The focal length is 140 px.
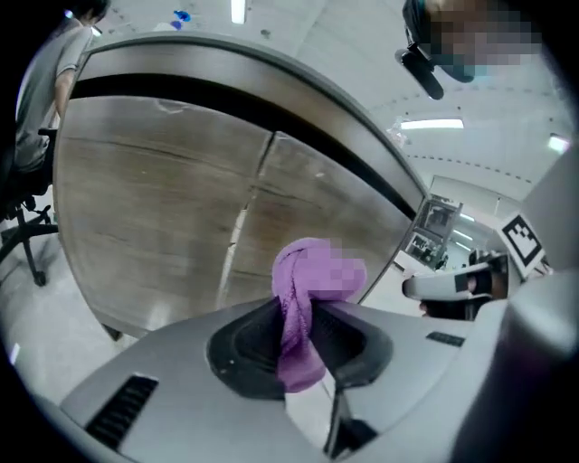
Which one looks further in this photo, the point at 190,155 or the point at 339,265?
the point at 190,155

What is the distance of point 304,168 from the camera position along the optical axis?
0.167m

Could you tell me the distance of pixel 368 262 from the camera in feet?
0.954

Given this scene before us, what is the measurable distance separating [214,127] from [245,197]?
0.088 metres

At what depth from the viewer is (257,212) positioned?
0.174m

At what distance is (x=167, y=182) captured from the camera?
0.123 metres

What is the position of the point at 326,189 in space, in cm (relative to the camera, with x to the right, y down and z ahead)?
(5.0, -5.6, 18.8)

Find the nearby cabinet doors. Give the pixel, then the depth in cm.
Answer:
[171,200], 13.3 cm

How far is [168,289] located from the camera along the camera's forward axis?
6.95 inches

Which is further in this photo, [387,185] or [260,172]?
[387,185]

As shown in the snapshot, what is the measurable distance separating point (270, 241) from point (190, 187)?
0.127 meters

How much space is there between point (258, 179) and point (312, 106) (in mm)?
113

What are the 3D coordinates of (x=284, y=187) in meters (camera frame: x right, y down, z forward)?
(-0.008, -0.053, 0.171)

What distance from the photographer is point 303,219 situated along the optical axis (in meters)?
0.197

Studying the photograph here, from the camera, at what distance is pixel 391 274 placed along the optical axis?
2.277 m

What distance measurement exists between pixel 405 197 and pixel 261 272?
32.7 cm

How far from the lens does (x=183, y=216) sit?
0.145 m

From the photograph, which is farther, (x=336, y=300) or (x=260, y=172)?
(x=260, y=172)
